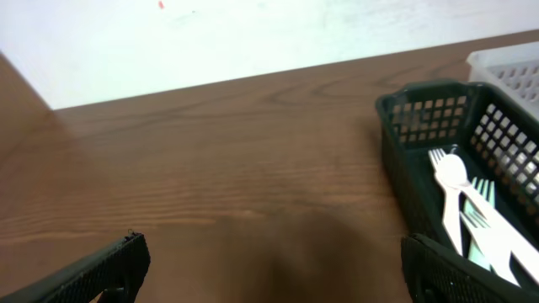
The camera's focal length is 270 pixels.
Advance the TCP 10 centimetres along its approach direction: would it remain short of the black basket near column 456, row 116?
yep
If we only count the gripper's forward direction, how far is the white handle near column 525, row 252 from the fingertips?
Around 10.8 centimetres forward.
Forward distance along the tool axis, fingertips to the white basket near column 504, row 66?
28.6 centimetres along the approach axis.
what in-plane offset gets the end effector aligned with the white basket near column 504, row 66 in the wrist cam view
About 29.4 centimetres to the right and 1.9 centimetres up.
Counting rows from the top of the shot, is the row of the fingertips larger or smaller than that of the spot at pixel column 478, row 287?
The row number is smaller for the fingertips.
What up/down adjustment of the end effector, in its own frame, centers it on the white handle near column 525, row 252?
Should be 11.5 centimetres down.
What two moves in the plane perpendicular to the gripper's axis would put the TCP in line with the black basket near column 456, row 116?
Aligning the claw with the black basket near column 456, row 116 in gripper coordinates takes 21.9 centimetres to the right and 3.2 centimetres down.
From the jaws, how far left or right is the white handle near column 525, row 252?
Just about 22.7 centimetres to the right.
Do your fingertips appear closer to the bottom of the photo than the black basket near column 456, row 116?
Yep.
